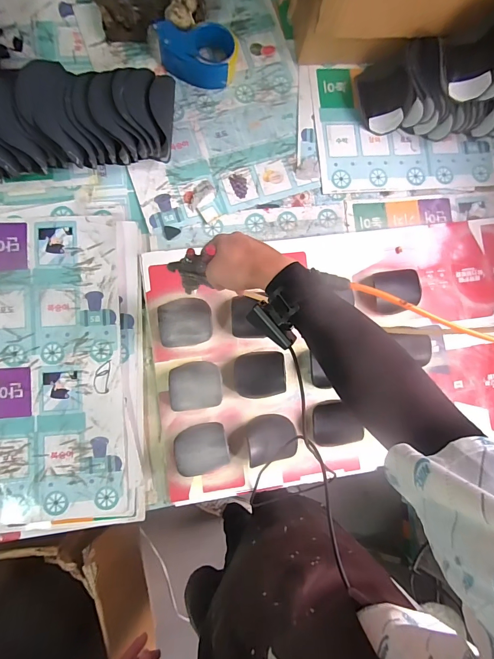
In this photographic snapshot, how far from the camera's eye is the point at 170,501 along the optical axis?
620 mm

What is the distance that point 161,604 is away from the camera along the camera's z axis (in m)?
1.310

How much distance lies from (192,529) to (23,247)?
51.15 inches

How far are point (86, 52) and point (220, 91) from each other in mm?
271

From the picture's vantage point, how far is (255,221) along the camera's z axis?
679mm

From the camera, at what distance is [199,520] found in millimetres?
1460

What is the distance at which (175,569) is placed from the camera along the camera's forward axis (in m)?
1.370

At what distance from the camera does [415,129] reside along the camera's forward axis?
2.399ft

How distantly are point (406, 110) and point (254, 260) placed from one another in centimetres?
56.3

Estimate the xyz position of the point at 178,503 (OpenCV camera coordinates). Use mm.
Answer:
(-125, 318, 625)

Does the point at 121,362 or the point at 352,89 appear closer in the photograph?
the point at 121,362

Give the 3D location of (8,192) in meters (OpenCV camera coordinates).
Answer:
(-0.447, -0.256, 0.639)

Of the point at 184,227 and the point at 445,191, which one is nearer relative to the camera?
the point at 184,227

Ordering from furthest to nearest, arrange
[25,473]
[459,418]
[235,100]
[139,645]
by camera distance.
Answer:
[235,100]
[25,473]
[139,645]
[459,418]

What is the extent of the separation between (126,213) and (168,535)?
4.294 feet

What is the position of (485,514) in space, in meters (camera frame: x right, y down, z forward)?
(0.140, 0.108, 0.200)

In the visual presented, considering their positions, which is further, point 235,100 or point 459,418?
point 235,100

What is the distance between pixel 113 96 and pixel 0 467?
664mm

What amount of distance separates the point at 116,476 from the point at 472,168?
0.968 m

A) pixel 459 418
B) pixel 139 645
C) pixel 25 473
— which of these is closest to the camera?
pixel 459 418

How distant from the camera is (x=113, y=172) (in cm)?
66.2

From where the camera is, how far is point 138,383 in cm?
63.4

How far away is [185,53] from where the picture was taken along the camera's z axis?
0.647 metres
